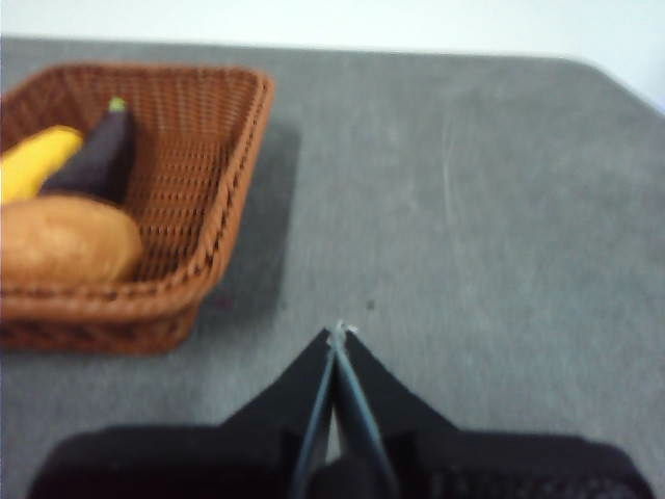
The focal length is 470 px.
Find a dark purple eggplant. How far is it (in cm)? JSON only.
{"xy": [98, 171], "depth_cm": 29.2}
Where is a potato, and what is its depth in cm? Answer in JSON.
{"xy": [70, 239], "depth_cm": 22.0}
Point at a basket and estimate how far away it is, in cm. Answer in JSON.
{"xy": [202, 116], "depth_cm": 40.9}
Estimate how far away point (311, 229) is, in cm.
34.5
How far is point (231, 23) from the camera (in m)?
0.66
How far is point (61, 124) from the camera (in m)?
0.38
